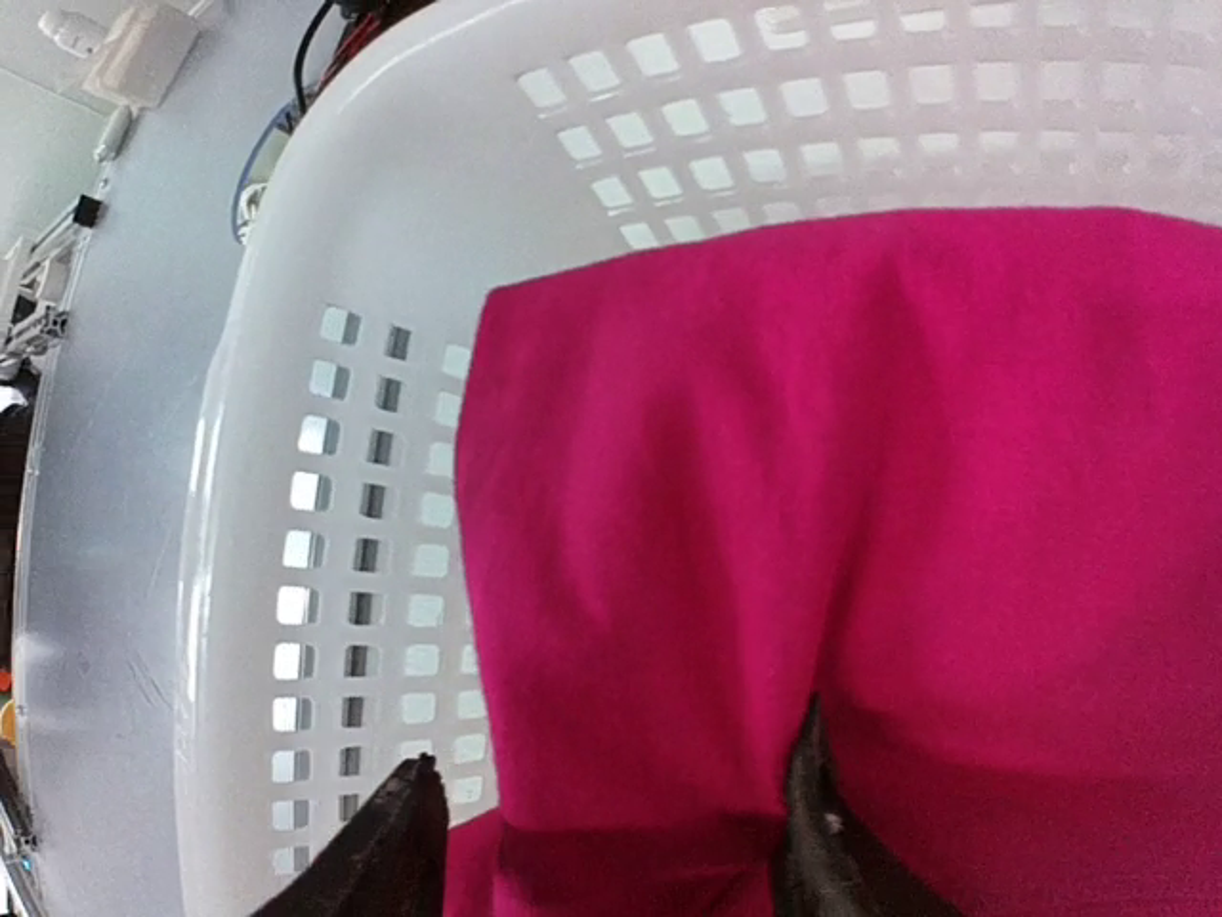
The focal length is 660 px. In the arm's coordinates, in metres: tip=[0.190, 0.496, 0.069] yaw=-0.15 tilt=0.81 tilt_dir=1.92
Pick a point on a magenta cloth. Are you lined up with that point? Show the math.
Magenta cloth: at (888, 463)
Spot straight below the gripper: (601, 788)
Gap right in the image: about 0.045 m
Gap up in the image: about 0.048 m
Image right, in the arm's axes = (cos(yaw), sin(yaw)) = (cos(-0.15), sin(-0.15)) = (0.989, -0.149)
Image up, in the arm's axes = (-sin(yaw), cos(yaw)) = (0.149, 0.989)
Move = gap right * image right + gap up * image up = 0.045 * (0.989, -0.149) + 0.048 * (0.149, 0.989) = (0.052, 0.041) m
Target = tip + move = (0.190, 0.496) + (0.052, 0.041) = (0.242, 0.537) m
Length of the move = sqrt(0.052^2 + 0.041^2) = 0.066 m
Lined up (within 0.02 m)? 0.066 >= 0.02, so no
